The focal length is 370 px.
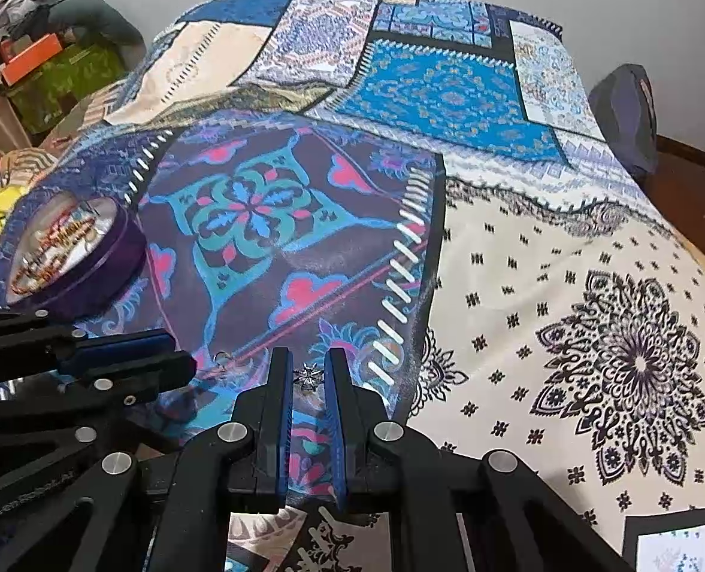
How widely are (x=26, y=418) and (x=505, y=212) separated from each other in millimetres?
243

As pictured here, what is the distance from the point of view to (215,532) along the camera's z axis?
5.2 centimetres

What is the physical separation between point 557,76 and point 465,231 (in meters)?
0.460

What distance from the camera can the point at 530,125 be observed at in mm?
376

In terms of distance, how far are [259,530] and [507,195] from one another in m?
0.229

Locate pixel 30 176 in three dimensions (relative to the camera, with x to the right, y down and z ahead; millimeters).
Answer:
(-763, -260, 607)

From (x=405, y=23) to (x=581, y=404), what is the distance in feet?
1.923

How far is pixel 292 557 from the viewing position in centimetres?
11.7

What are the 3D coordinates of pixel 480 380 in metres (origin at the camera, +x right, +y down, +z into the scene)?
(0.057, 0.041, 0.153)

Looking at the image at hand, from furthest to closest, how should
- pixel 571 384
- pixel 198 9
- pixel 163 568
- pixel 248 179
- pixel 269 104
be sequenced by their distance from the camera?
pixel 198 9, pixel 269 104, pixel 248 179, pixel 571 384, pixel 163 568

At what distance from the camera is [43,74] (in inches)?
35.47

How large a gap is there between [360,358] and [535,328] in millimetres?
83

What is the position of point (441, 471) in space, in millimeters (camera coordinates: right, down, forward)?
(20, 38, 69)

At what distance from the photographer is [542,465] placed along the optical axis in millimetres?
104

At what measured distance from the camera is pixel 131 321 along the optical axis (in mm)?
185

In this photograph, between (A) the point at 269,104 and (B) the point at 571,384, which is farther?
(A) the point at 269,104

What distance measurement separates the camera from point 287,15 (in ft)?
1.713

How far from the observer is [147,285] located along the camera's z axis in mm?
194

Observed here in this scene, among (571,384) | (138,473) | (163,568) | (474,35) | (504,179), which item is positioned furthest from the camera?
(474,35)

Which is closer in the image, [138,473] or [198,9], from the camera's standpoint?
[138,473]

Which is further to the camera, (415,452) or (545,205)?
(545,205)

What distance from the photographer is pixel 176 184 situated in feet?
0.716

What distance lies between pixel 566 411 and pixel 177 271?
0.663ft
